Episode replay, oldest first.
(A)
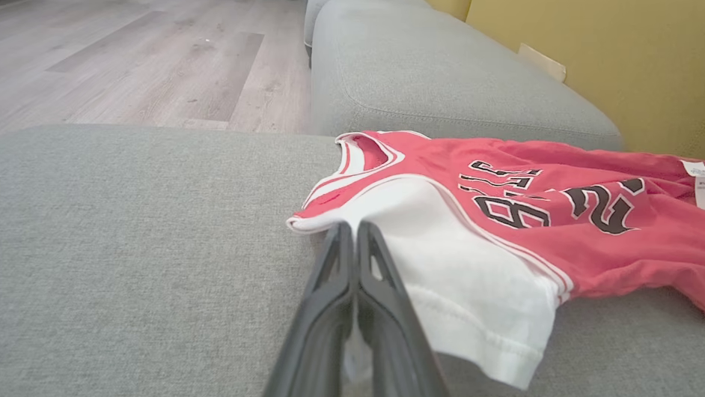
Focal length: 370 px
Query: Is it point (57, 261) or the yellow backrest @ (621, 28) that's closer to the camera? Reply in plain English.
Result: Point (57, 261), it seems.
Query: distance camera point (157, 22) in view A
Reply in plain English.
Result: I'd estimate 209.4 cm.
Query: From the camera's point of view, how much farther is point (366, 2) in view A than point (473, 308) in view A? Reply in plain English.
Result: The gap is 114.3 cm.
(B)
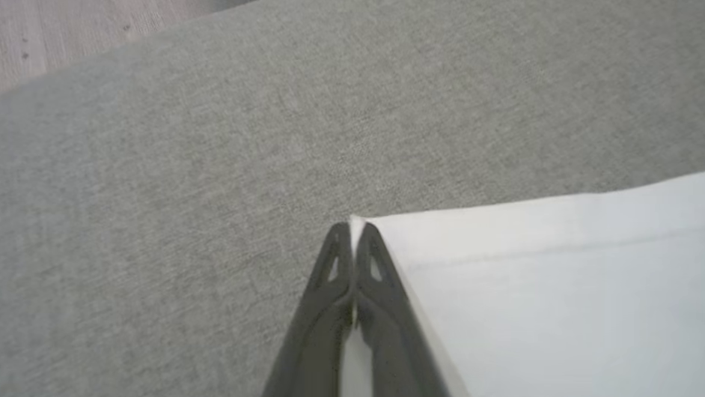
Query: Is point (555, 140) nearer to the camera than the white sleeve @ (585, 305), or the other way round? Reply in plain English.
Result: Going with the white sleeve @ (585, 305).
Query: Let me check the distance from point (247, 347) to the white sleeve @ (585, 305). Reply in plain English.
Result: approx 9.5 cm
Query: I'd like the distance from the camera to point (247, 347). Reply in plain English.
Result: Point (247, 347) sits about 10.0 cm away.
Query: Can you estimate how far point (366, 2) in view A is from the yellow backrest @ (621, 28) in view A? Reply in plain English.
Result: I get 80.1 cm.
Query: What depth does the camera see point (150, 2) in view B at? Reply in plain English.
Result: 60.0 cm, roughly.
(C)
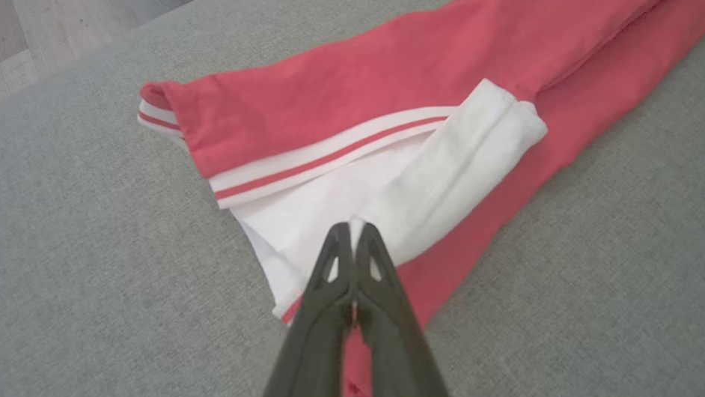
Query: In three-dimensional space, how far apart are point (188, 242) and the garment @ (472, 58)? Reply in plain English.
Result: Best guess: 17.9 cm.
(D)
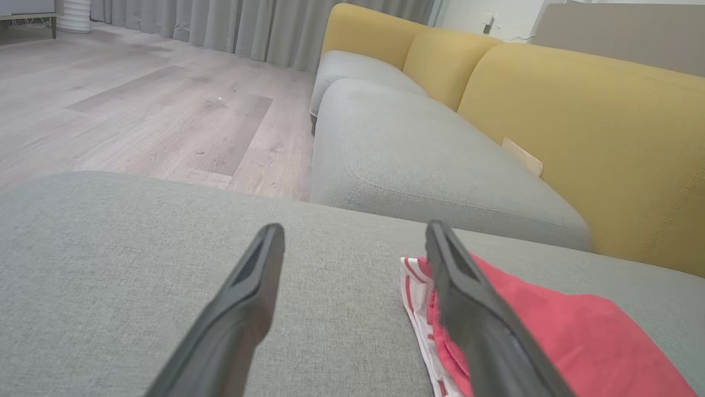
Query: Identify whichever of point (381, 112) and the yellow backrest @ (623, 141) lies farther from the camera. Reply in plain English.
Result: Point (381, 112) is more distant.
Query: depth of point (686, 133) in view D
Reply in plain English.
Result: I'd say 66.4 cm.
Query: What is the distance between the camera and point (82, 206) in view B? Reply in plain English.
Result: The camera is 11.7 cm from point (82, 206) in view B.
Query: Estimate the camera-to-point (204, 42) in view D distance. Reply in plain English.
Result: Maybe 343.0 cm.
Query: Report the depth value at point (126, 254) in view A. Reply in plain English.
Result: It's 21.6 cm away.
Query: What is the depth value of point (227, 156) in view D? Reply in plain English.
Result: The depth is 139.4 cm.
